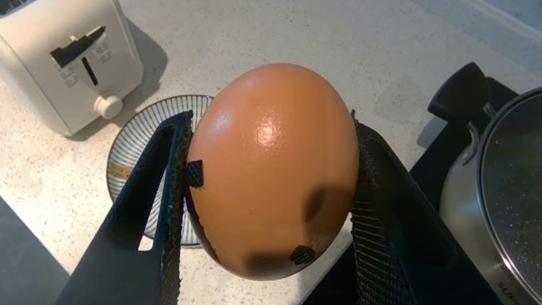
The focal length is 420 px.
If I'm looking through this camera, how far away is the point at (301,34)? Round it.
approximately 0.59m
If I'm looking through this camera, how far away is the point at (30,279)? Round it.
approximately 1.19m
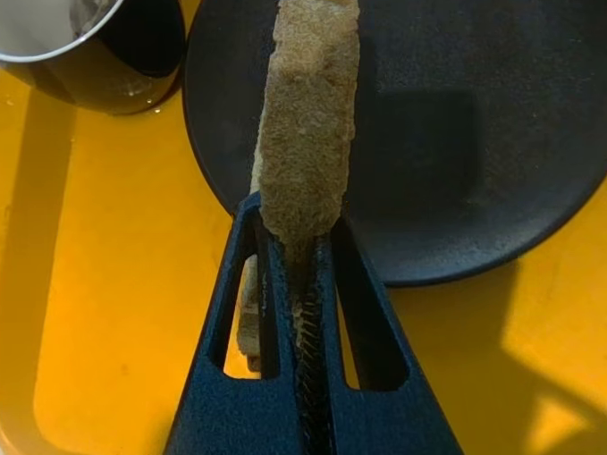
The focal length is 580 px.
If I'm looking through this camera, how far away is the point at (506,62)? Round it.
approximately 0.26m
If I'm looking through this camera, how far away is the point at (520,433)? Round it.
approximately 0.25m
